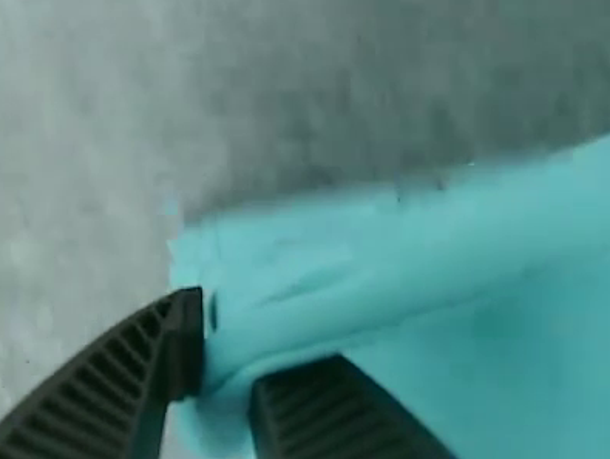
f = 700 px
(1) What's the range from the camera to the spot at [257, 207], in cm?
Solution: Depth: 19.9 centimeters.
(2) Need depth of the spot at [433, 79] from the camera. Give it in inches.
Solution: Approximately 7.8 inches.
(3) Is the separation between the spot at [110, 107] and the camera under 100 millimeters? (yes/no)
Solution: no
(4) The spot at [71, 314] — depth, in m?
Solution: Roughly 0.202 meters.
